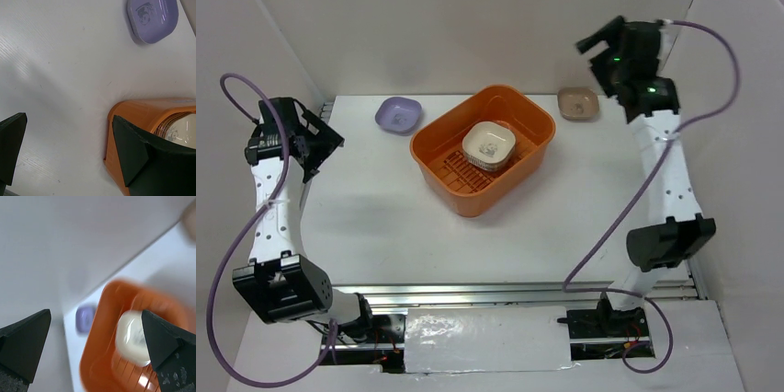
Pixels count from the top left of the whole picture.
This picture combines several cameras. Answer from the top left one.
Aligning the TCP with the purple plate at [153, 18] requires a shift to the right.
